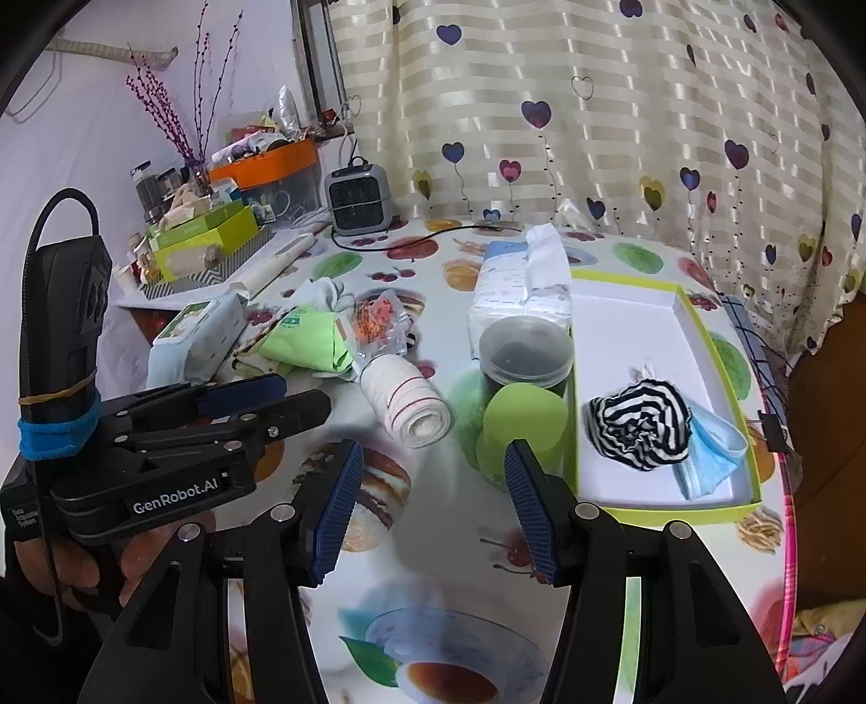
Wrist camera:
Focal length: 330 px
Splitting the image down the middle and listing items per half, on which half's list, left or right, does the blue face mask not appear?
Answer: left
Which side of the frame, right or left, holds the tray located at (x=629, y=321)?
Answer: right
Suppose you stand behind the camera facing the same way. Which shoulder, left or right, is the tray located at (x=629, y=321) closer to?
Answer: right
